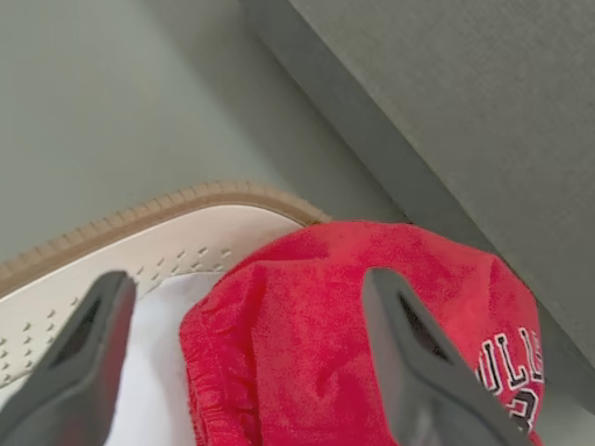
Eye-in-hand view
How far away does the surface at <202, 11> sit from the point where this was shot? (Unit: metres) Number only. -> 0.548
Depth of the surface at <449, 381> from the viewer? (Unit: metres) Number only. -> 0.080
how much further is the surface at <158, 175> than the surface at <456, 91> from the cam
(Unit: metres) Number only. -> 0.061
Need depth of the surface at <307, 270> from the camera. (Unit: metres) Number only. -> 0.256
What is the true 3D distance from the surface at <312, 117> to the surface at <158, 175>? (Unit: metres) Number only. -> 0.166
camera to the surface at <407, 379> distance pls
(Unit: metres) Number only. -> 0.083
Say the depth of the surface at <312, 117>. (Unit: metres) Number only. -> 0.531
